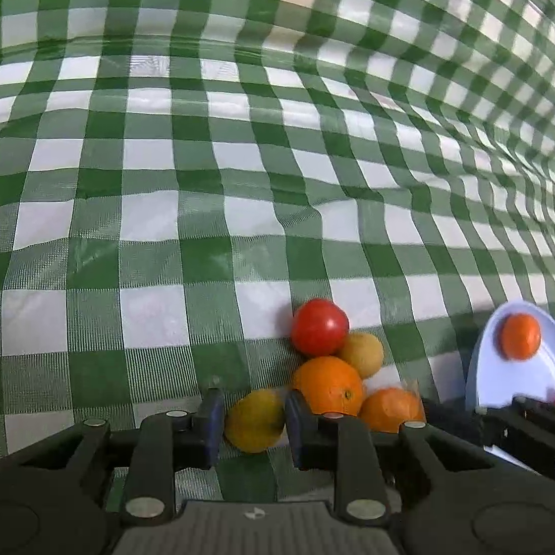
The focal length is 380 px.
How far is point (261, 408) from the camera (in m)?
0.150
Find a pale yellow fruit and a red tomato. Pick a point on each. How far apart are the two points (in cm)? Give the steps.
Pale yellow fruit: at (363, 354), depth ≈ 19.3 cm
Red tomato: at (320, 325), depth ≈ 18.8 cm
Gap in the image plane ≈ 2.9 cm
Depth gap = 19.3 - 18.8 = 0.5 cm
Straight-line distance = √(gap in the image plane² + depth gap²) = √(2.9² + 0.5²) = 2.9 cm
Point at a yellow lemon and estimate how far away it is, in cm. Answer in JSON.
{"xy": [256, 420], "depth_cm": 14.8}
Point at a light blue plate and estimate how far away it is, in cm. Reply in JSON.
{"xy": [536, 370], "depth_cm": 25.4}
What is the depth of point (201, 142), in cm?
23.9
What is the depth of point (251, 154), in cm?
24.6
